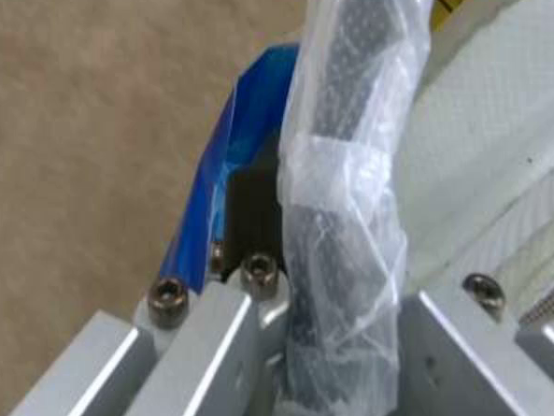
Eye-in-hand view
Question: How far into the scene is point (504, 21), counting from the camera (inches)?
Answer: Looks like 6.1 in.

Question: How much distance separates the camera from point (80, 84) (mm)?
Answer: About 389 mm from the camera.

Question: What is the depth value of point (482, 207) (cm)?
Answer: It's roughly 16.6 cm from the lens.

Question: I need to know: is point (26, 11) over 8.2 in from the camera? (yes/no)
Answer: yes

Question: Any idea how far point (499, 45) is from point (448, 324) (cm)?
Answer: Approximately 10.3 cm.

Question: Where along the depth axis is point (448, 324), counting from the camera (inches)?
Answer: Somewhere near 3.3 in.

